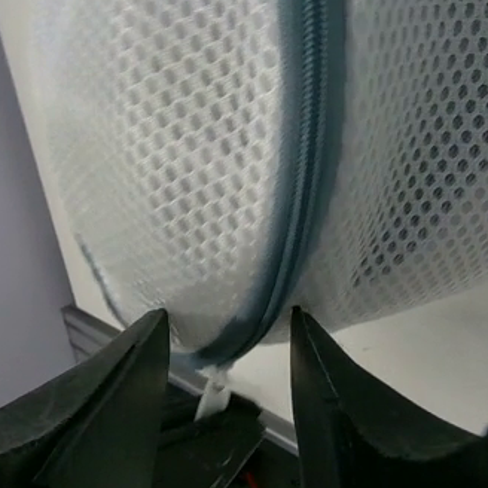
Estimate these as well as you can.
The gap from the gripper tips to the zipper seen at <314, 30> is around three inches.
Seen from the camera, the bag seen at <347, 109> lies at a depth of four inches.
The arm's lateral step to align the jaws with the bag seen at <347, 109> is one inch right.
